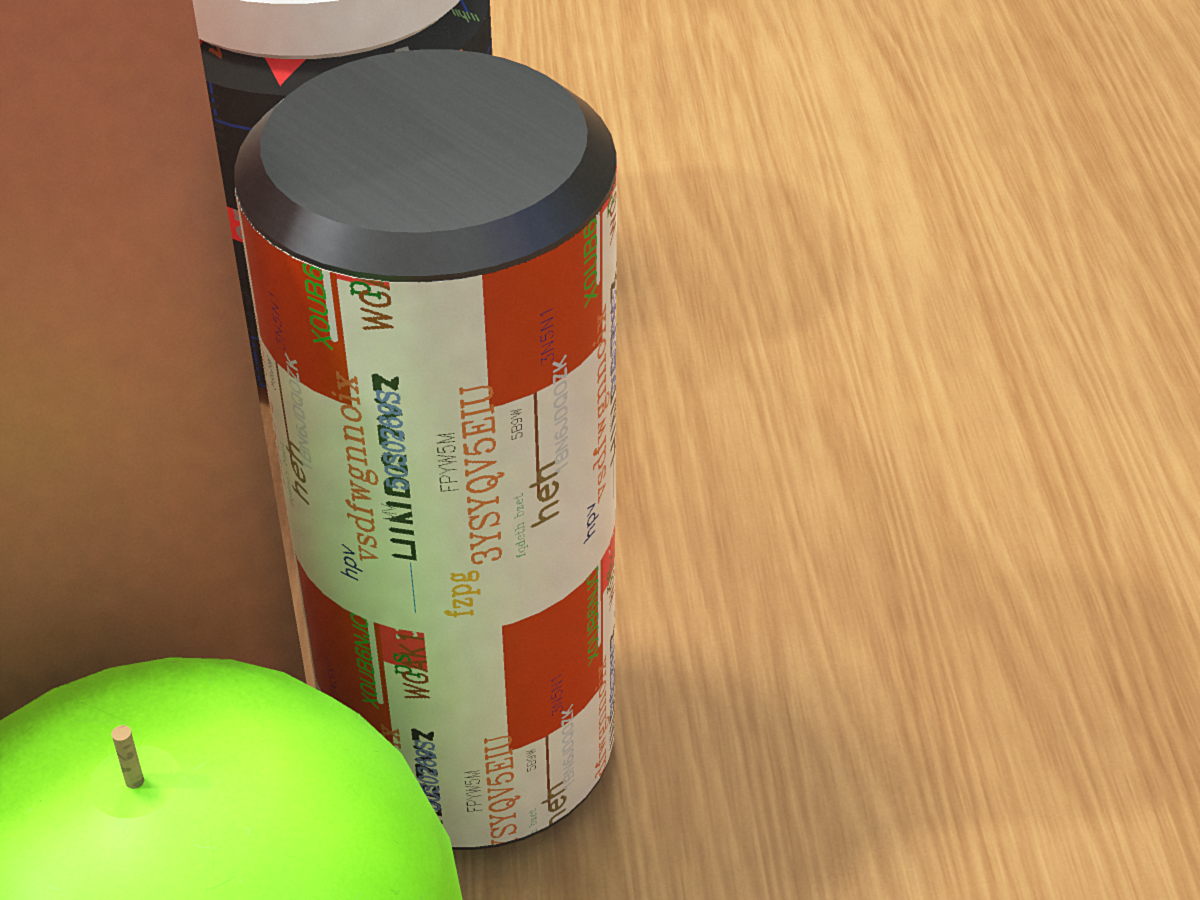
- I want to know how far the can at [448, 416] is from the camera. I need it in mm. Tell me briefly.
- Measured from the camera, the can at [448, 416] is 260 millimeters away.
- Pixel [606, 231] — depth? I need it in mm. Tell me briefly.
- Measured from the camera, pixel [606, 231] is 260 millimeters away.
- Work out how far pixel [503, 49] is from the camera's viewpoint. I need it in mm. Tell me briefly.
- From the lens, pixel [503, 49] is about 530 millimeters away.
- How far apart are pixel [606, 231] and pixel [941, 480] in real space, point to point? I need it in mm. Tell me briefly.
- A string stretched from pixel [606, 231] to pixel [941, 480] would measure 164 millimeters.
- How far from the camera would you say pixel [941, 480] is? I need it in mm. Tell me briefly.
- Relative to the camera, pixel [941, 480] sits at a depth of 402 millimeters.
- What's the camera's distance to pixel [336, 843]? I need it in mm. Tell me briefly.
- Pixel [336, 843] sits 251 millimeters from the camera.
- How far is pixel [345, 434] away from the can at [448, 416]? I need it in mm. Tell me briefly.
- A string stretched from pixel [345, 434] to the can at [448, 416] would measure 16 millimeters.
